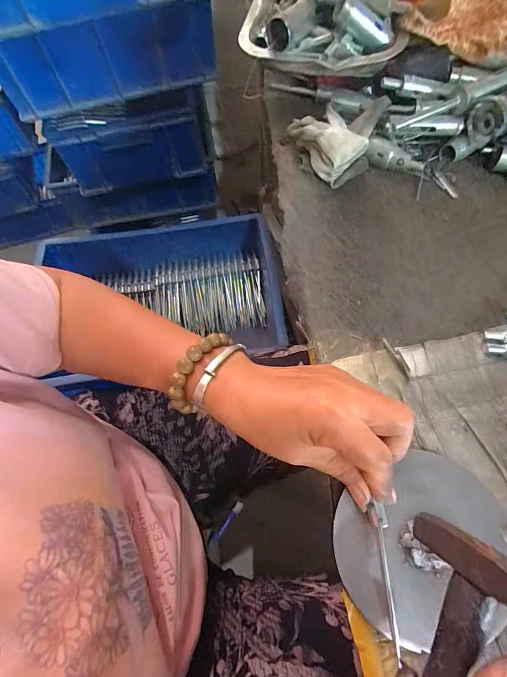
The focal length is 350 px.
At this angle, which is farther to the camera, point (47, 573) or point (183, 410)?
point (183, 410)

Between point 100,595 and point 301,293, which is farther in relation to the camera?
point 301,293

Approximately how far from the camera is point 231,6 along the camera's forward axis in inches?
35.50

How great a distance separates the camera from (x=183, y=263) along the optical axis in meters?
0.67

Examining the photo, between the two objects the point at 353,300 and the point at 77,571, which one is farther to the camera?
the point at 353,300

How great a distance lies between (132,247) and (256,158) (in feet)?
2.28

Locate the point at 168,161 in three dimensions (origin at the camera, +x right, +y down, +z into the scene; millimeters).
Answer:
(-175, -355, 755)

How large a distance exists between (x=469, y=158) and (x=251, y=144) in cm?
87.6

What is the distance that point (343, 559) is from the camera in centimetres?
23.1

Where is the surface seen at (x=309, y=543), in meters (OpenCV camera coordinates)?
(0.119, 0.436, 0.684)

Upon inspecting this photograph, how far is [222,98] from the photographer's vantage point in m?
1.05

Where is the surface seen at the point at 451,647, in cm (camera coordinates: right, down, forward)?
(8.7, 13.7, 13.8)

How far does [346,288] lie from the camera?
0.34 meters

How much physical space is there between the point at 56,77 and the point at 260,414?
0.72m

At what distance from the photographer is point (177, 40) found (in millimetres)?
618

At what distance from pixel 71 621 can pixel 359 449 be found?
207mm

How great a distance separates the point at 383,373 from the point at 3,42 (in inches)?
28.45

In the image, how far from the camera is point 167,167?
764 millimetres

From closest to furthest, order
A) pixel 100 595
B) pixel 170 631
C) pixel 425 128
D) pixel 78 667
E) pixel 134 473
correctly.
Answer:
pixel 78 667 → pixel 100 595 → pixel 170 631 → pixel 134 473 → pixel 425 128

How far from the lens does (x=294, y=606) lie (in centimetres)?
34.7

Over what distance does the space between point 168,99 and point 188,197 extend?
0.725 ft

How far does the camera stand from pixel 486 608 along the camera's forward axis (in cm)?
13.5

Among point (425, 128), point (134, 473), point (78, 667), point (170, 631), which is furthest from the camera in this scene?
point (425, 128)
